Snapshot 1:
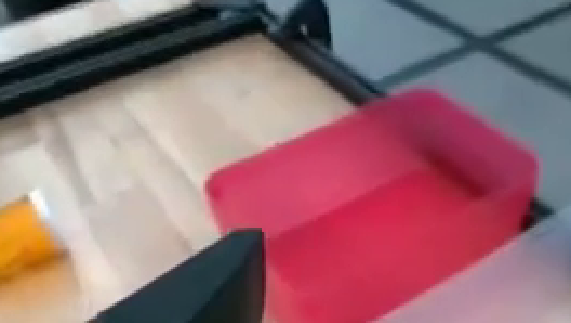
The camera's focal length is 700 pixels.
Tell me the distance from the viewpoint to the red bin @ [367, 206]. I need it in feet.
1.7

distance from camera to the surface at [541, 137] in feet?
6.6

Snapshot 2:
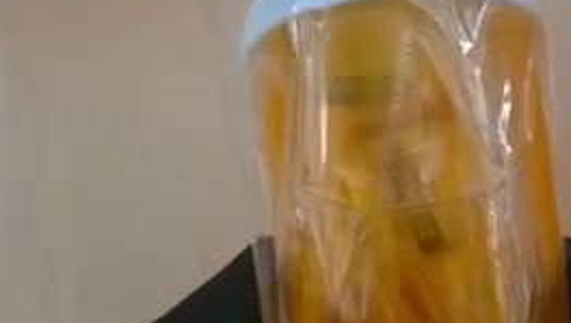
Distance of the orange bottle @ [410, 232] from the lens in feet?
0.3

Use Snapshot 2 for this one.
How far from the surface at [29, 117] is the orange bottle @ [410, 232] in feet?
0.4

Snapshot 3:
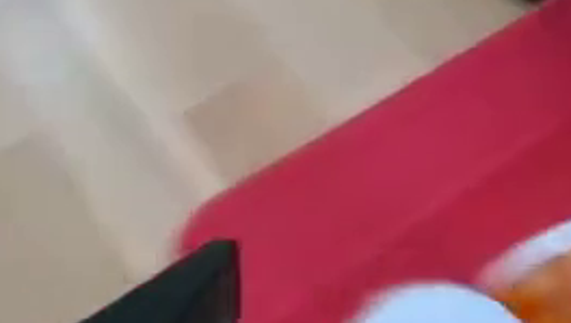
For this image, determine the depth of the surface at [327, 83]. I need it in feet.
0.9

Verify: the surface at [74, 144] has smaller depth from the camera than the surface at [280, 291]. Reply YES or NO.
NO

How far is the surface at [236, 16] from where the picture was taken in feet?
1.0

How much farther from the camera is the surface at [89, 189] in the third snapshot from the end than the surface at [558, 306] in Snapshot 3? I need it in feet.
1.3

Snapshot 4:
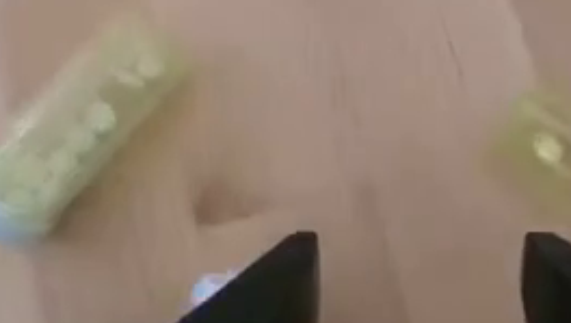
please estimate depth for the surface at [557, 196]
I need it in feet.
0.5

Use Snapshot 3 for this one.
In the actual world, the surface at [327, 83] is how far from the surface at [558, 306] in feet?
0.4

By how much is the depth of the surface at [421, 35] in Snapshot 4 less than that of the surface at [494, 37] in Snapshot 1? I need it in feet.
7.7

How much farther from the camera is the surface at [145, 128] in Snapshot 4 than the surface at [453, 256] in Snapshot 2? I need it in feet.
0.4

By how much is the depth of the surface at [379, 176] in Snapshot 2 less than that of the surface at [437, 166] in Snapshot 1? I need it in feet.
1.4

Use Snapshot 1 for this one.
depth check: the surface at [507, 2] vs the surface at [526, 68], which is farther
surface at [507, 2]

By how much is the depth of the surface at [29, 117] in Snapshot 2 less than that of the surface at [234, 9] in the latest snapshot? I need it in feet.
0.1

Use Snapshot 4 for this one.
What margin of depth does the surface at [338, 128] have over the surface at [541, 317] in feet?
0.3

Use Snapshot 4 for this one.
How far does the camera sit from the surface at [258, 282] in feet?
0.3

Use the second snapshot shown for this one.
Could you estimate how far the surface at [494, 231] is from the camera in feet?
0.3

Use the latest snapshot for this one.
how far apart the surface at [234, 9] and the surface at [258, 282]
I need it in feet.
0.4

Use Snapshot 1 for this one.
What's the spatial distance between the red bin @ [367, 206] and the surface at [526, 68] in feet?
6.6

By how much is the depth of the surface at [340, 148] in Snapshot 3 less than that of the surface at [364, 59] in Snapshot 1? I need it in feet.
7.4

